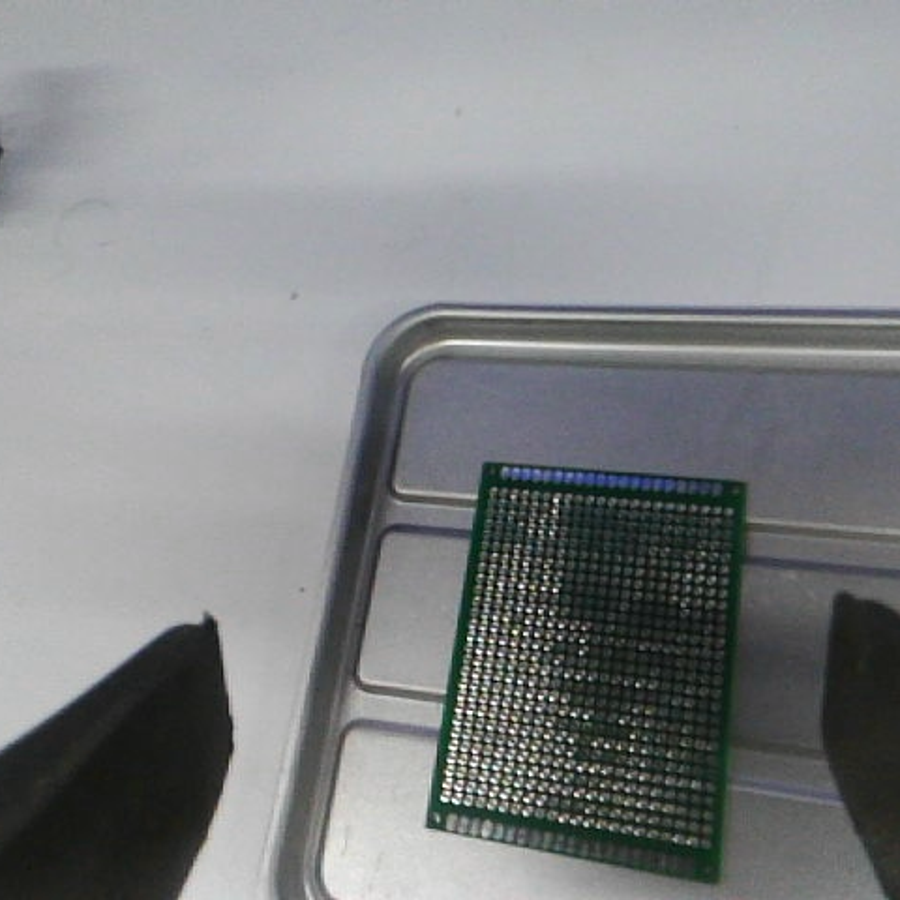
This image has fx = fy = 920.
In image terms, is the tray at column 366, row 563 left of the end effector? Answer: yes
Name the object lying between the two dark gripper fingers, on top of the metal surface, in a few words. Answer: A green perforated circuit board
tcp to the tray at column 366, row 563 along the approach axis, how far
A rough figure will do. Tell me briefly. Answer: I'd say 9 cm.
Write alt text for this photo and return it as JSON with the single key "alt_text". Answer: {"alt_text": "A green prototyping circuit board rests on a silver metal tray on a pale surface, with dark gripper fingers at the left and right edges."}
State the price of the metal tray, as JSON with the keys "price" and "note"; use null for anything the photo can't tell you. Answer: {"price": null, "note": "The photo doesn't show what the tray cost."}
